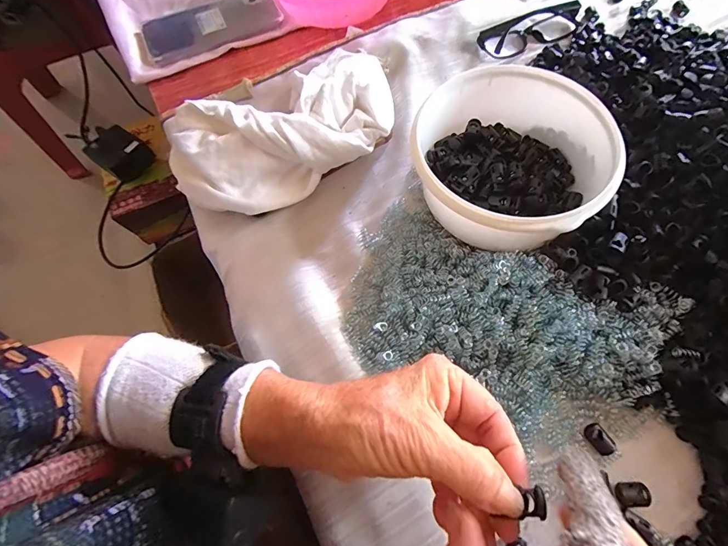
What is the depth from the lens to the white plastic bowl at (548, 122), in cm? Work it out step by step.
Opposite edges: (410, 154), (626, 154)
Real size parallel to the image plane ≈ 19.2 cm
Size in the image = 626 - 410 = 216 px
Focal length ≈ 370 px
Depth = focal length · real size / size in the image = 370 · 19.2 / 216 = 32.9 cm
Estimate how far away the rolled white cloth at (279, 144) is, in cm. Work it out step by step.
Opposite edges: (172, 173), (393, 98)
Real size parallel to the image plane ≈ 22.6 cm
Size in the image = √((393 - 172)² + (173 - 98)²) = 233 px
Depth = focal length · real size / size in the image = 370 · 22.6 / 233 = 35.9 cm
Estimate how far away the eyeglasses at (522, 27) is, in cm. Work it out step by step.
Opposite edges: (478, 47), (581, 8)
Real size parallel to the image plane ≈ 13.1 cm
Size in the image = √((581 - 478)² + (47 - 8)²) = 110 px
Depth = focal length · real size / size in the image = 370 · 13.1 / 110 = 44.1 cm
